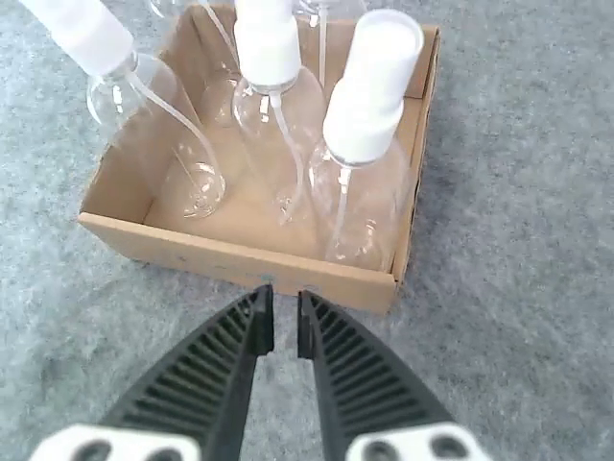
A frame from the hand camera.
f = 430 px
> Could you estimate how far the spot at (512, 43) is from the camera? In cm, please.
30.0 centimeters
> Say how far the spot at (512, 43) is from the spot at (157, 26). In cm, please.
28.0 centimeters
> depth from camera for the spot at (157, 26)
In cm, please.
36.6 centimeters
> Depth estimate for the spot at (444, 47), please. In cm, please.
30.4 centimeters
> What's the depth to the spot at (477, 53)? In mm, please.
299 millimeters
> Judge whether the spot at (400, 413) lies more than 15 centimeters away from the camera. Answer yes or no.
no
